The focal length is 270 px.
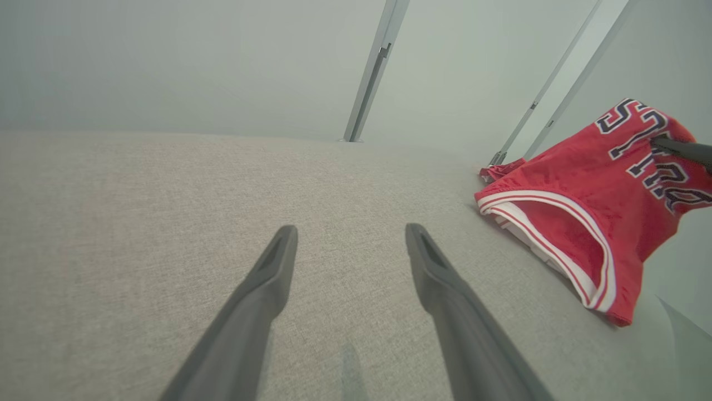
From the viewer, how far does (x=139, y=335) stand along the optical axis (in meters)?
0.12

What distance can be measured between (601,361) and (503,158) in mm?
1149

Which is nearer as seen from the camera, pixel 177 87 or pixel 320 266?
pixel 320 266

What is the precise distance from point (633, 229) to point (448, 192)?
0.20 meters

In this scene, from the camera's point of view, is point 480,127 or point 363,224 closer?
point 363,224

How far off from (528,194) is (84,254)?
39.1 cm

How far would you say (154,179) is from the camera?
0.674 feet

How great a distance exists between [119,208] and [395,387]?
0.645 ft

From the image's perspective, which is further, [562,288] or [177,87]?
[177,87]

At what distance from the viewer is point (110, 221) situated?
0.16 m

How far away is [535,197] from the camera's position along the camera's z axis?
310 mm

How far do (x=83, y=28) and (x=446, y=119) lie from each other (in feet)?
2.96

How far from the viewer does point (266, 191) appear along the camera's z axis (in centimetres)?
23.1

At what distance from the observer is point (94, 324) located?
0.12m

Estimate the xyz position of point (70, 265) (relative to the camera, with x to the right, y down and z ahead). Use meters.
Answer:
(-0.143, 0.036, 0.132)

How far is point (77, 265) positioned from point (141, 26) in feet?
1.43

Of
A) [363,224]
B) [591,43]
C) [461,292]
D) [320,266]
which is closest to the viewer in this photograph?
[461,292]

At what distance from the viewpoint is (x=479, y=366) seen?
0.06 m

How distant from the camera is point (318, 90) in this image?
639 mm

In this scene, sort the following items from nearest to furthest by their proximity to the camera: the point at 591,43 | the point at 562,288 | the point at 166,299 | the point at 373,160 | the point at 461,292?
the point at 461,292
the point at 166,299
the point at 562,288
the point at 373,160
the point at 591,43

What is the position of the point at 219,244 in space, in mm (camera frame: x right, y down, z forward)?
(-84, 32, 171)

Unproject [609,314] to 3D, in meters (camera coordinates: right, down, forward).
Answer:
(0.252, 0.118, 0.256)

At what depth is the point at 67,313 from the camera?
115mm
